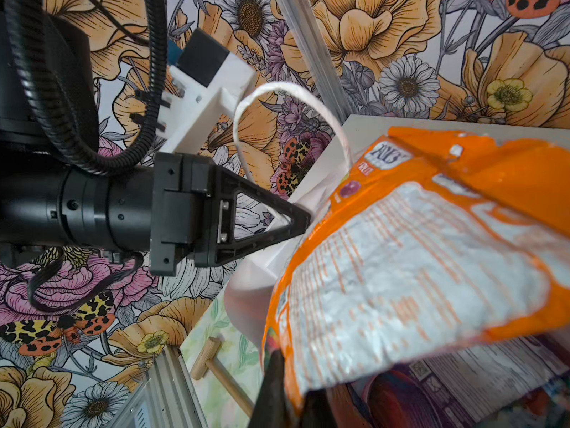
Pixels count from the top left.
Depth estimate for the point at x=561, y=54, please. Report lengths in millimeters. Answer in a sentence.
=> It's 311 mm away.
Please verify whether the lens is less than 91 mm from the point at x=149, y=207.
=> no
Out of the point at x=86, y=80 and the point at x=148, y=406, which one is the farther away? Tell me briefly.
=> Farther: the point at x=148, y=406
Distance of the point at x=149, y=207 relative to the point at x=148, y=406? Report lengths in millimeters. Tell me briefly.
=> About 587 mm apart.
